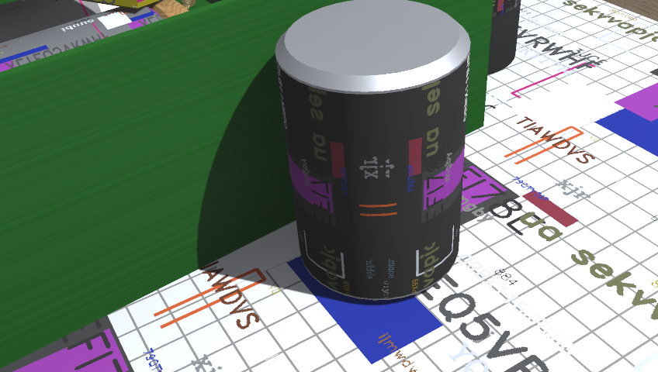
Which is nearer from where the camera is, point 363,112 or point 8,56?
point 363,112

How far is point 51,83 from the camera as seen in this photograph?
247 mm

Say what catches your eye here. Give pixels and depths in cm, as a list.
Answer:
- can (375, 142): 25.1 cm

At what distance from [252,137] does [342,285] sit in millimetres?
76

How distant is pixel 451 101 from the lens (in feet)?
0.84

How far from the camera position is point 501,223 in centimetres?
34.0

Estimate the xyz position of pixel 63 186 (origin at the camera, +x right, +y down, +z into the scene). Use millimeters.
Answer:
(-101, 0, 268)

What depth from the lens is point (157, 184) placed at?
0.962 feet

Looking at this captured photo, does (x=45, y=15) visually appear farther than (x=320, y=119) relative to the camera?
Yes

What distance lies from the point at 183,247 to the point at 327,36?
119 millimetres

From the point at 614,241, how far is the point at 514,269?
2.00 inches

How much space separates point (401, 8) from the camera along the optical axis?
0.923 feet

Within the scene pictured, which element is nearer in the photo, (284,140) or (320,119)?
(320,119)

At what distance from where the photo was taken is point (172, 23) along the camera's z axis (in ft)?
0.86

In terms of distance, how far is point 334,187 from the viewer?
26.9 cm

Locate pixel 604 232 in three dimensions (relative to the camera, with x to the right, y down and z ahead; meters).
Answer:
(0.129, 0.022, 0.330)

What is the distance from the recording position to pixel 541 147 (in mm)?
388

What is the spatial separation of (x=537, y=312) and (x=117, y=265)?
179 millimetres
